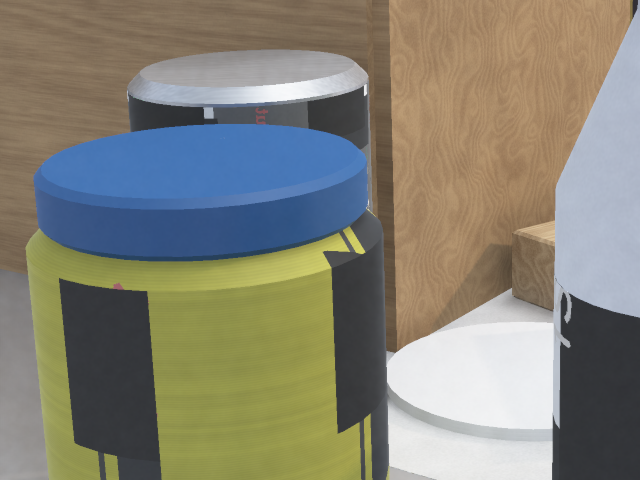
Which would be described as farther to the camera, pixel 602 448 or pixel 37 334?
pixel 37 334

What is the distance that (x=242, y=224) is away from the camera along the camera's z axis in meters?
0.320

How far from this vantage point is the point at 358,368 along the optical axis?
1.135 ft

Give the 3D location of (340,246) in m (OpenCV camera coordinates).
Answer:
(0.005, 0.002, 0.338)

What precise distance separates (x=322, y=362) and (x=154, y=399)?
4.0 cm

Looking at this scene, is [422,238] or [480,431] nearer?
[480,431]

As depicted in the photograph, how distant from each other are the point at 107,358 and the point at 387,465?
8.6 centimetres

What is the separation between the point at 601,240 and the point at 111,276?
0.405ft

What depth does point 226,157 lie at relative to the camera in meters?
0.355

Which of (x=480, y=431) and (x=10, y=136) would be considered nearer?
(x=480, y=431)

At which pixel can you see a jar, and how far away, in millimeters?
[210,307], 321 millimeters

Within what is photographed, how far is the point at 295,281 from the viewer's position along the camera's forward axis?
0.326m

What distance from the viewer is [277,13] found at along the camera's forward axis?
0.494 metres

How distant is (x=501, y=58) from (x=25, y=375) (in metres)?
0.209

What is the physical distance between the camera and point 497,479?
408 millimetres

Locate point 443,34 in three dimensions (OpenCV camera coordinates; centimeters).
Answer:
(4.3, -7.2, 50.0)

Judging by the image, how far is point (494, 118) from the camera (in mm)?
538

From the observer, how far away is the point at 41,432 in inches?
17.79
